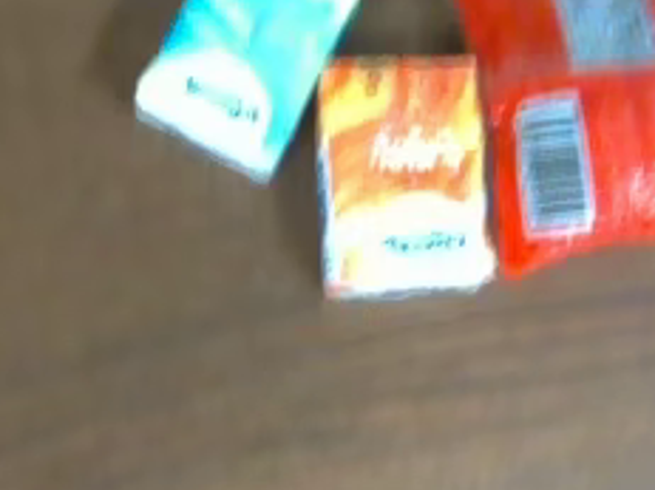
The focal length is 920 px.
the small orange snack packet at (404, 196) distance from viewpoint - 29.7cm.
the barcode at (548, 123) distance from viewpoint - 30.4cm.
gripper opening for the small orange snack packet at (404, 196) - 5.3cm.
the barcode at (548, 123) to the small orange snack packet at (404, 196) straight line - 5.5cm.
